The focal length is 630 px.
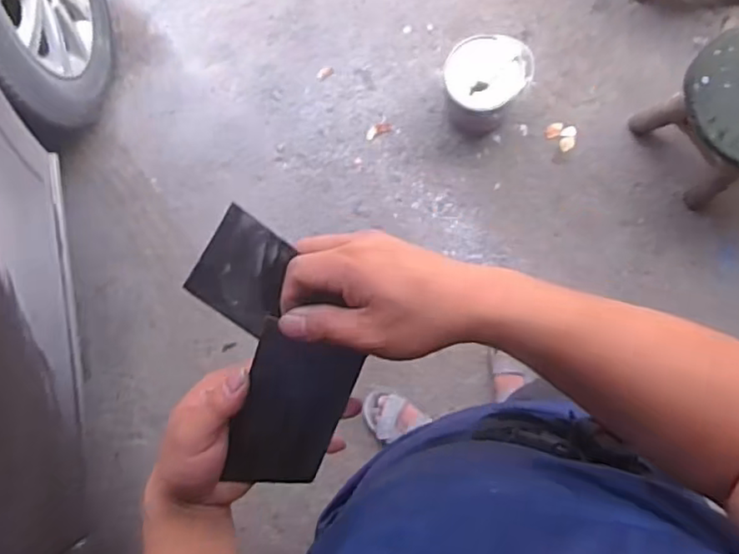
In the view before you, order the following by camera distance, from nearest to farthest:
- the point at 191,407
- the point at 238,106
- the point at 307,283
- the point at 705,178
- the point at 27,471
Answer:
the point at 307,283 → the point at 191,407 → the point at 27,471 → the point at 705,178 → the point at 238,106

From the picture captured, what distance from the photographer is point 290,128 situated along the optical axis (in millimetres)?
1504

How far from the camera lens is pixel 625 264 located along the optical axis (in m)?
1.412

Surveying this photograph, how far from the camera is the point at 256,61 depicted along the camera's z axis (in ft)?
5.050

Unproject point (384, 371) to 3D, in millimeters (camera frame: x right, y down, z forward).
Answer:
(36, 223, 1476)

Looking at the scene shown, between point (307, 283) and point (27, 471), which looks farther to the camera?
point (27, 471)

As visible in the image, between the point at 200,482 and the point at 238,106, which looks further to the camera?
the point at 238,106

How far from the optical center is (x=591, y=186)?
1.416 m

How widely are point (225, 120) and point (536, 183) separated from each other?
2.478 ft

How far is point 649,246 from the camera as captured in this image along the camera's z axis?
141.0cm

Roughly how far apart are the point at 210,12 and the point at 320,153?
1.531 feet

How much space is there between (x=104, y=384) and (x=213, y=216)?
0.481m

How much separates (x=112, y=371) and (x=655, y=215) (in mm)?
1313

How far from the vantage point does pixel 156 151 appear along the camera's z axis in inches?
59.61

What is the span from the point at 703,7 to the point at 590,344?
142.0 centimetres

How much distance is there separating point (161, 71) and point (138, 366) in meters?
0.723

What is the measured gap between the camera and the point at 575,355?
0.356m

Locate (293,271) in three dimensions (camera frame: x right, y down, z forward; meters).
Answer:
(-0.046, -0.003, 0.379)

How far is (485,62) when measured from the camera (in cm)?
128.2

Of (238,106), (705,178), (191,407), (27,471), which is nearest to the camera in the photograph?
(191,407)

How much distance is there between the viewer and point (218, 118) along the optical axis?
1.520 m

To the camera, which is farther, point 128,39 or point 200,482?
point 128,39

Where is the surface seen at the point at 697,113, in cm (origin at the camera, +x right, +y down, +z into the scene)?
(60.8, -30.4, 116.0)
